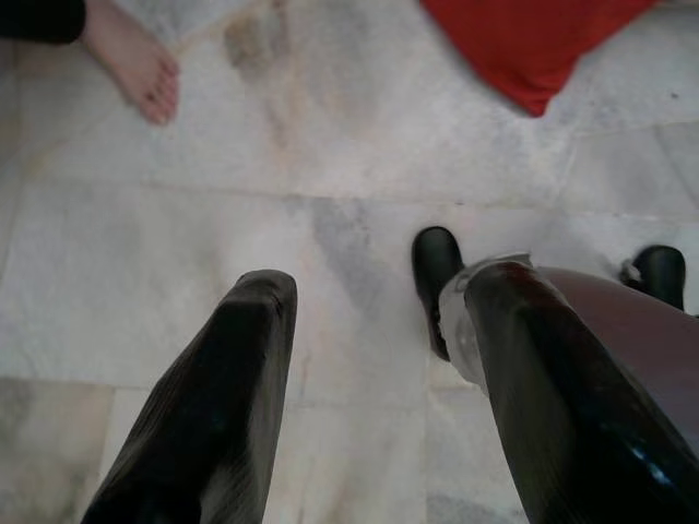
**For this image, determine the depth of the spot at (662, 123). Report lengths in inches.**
I'd estimate 23.6 inches.

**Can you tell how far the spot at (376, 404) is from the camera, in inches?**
About 26.2 inches from the camera.

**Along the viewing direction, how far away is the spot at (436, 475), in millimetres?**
667 millimetres.

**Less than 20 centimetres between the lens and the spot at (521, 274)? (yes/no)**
Yes.

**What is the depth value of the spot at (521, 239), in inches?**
Close to 24.6 inches.

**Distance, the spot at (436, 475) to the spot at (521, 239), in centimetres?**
It comes to 37.5 centimetres.

